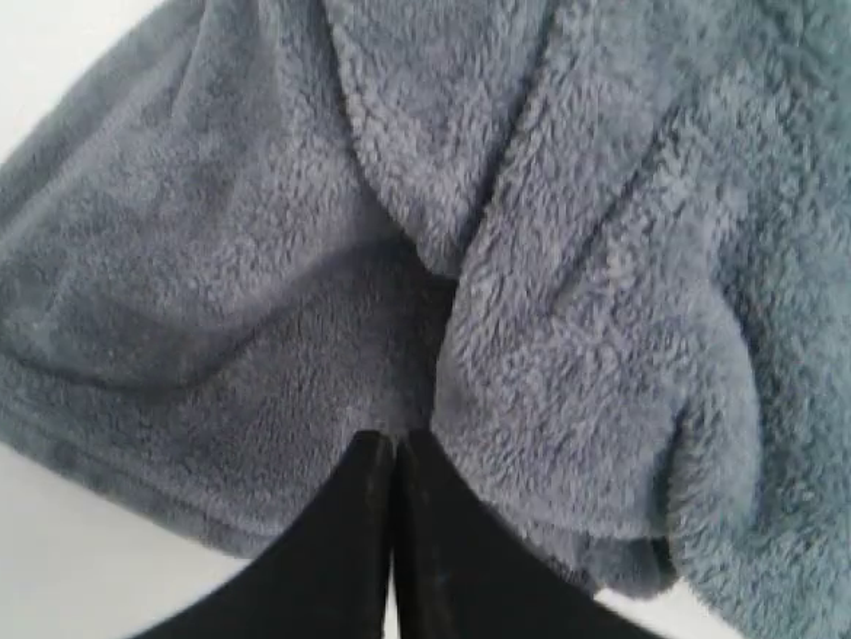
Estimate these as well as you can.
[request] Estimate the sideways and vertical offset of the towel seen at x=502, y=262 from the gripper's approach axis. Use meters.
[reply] right 0.026 m and up 0.029 m
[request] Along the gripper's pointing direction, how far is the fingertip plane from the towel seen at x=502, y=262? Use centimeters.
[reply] 5.6 cm
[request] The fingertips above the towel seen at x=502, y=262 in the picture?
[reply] no
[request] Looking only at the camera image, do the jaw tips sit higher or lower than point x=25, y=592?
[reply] higher
